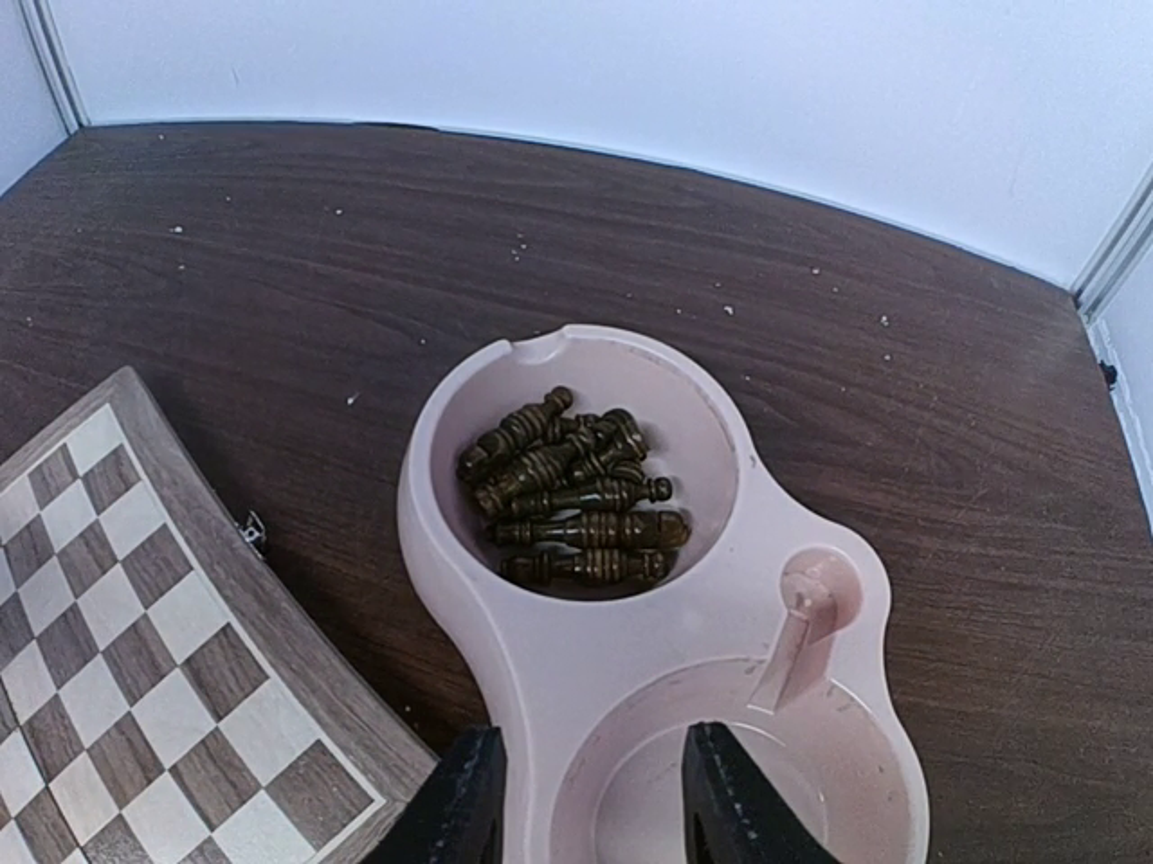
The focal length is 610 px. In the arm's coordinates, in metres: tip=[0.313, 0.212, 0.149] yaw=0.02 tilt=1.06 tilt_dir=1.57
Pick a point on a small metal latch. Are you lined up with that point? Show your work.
Small metal latch: at (254, 535)
Spot straight below the gripper: (581, 785)
Error right in the picture ≈ -0.143 m
Error up in the picture ≈ 0.095 m
Picture right, in the arm's axes = (cos(yaw), sin(yaw)) = (cos(0.02), sin(0.02)) = (1.000, 0.020)
Picture up, in the arm's axes = (-sin(yaw), cos(yaw)) = (-0.020, 1.000)
Move = error right × picture right + error up × picture up = -0.143 × (1.000, 0.020) + 0.095 × (-0.020, 1.000) = (-0.145, 0.092) m
New position = tip + move = (0.313, 0.212) + (-0.145, 0.092) = (0.168, 0.304) m
Distance to move = √((-0.145)² + 0.092²) = 0.172 m
Lined up (within 0.02 m)? 0.172 ≥ 0.02, so no
